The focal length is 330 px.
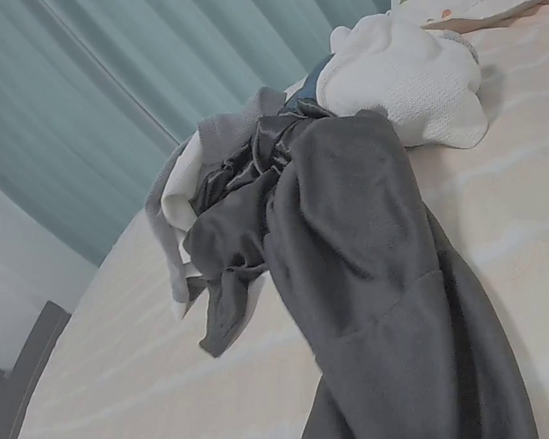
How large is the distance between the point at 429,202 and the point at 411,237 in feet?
0.26

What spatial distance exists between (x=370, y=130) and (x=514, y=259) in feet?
0.44

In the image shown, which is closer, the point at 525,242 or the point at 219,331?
the point at 525,242

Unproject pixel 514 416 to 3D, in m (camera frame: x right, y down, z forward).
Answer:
(0.082, 0.070, 0.082)

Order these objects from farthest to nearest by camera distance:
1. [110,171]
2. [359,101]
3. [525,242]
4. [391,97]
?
[110,171]
[359,101]
[391,97]
[525,242]

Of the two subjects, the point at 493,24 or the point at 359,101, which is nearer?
the point at 359,101

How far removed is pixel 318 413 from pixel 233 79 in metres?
1.67

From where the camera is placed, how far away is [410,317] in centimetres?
13.7

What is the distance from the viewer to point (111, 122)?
193.5 cm

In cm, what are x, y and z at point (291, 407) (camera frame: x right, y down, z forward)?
(0.5, 11.6, 18.9)

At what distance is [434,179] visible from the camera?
0.796 feet

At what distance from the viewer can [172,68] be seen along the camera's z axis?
64.94 inches

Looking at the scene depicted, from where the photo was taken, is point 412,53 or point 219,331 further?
point 219,331

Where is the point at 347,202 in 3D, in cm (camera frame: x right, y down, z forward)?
(4.6, -1.1, 21.2)

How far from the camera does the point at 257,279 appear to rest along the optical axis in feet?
1.10

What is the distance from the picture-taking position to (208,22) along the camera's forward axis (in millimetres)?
1466

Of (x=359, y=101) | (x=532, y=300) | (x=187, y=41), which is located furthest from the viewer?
(x=187, y=41)

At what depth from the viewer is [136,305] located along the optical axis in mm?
635

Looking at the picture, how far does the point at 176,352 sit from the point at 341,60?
0.35 meters

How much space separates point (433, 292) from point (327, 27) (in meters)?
1.48

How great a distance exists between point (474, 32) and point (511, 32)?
7.1cm

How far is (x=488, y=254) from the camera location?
15.7cm

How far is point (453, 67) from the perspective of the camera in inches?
9.48
